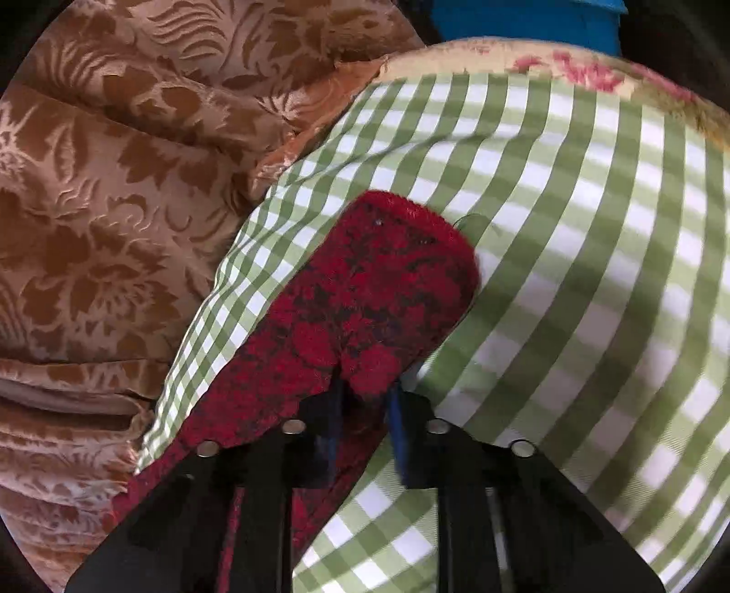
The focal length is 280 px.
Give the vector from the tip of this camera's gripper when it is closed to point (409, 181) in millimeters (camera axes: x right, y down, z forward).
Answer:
(28, -117, 42)

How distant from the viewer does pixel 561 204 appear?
0.12 meters

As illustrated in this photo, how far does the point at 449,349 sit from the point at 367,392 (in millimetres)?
43

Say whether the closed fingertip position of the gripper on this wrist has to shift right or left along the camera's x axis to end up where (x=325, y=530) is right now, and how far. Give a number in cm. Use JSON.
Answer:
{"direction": "left", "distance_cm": 2.5}

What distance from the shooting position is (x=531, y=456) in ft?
0.21

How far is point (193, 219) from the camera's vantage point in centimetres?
20.9

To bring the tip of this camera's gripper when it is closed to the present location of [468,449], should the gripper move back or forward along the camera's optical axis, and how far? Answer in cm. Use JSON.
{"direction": "back", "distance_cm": 5.9}

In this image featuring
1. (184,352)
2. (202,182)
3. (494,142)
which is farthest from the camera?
(184,352)

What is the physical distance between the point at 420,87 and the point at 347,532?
34.0 centimetres

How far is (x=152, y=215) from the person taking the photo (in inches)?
6.96

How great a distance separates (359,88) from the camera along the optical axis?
0.23 metres

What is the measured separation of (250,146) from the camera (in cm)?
20.9

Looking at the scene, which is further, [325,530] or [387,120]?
[387,120]

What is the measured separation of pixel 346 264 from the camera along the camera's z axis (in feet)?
0.50

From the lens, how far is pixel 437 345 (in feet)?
0.42

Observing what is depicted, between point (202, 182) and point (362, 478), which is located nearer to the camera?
point (362, 478)

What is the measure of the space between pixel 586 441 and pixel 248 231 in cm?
30.7

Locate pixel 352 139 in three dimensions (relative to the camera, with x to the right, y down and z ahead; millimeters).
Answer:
(-11, -147, 220)

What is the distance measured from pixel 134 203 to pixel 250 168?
112 mm

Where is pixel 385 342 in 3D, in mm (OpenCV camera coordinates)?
(9, 17, 125)

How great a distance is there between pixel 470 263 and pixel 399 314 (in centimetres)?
4.2

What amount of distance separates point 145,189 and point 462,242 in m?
0.23

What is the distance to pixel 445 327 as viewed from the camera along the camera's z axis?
12.5 centimetres

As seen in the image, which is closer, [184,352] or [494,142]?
[494,142]

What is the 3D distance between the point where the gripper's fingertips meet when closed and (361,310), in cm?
3.4

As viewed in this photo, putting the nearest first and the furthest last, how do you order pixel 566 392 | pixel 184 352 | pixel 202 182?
pixel 566 392
pixel 202 182
pixel 184 352

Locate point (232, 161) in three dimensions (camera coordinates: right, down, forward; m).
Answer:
(-0.120, -0.128, 0.208)
